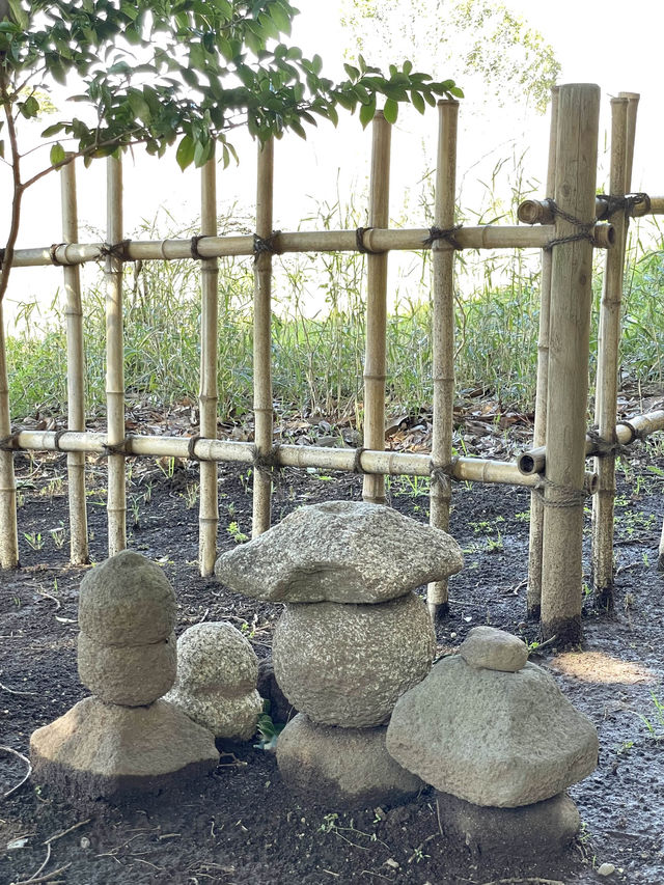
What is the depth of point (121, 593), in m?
2.129
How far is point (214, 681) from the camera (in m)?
2.334
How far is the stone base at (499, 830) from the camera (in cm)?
189.3
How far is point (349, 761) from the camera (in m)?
2.115
